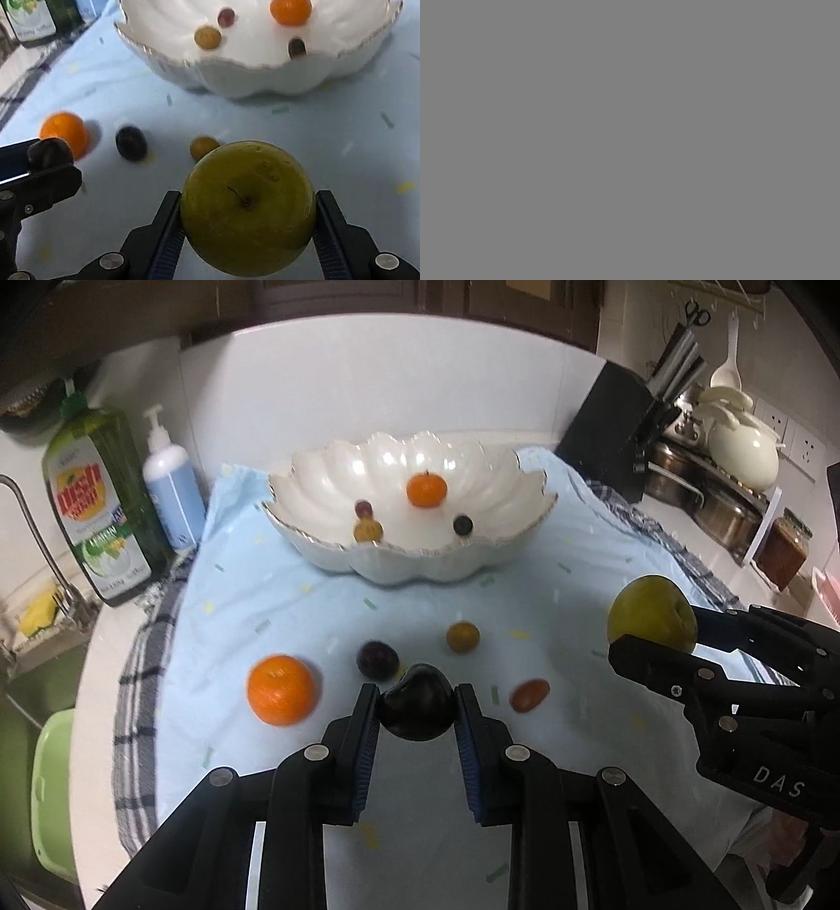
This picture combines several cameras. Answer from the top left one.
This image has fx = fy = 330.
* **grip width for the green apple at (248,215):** 1.7 inches
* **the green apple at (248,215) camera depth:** 3.7 inches
